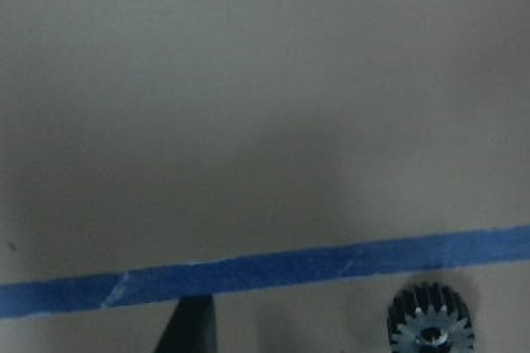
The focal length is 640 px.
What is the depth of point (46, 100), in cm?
15.9
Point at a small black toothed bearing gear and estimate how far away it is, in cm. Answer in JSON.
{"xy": [430, 323], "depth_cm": 16.4}
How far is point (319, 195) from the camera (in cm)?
16.5
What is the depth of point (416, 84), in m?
0.159
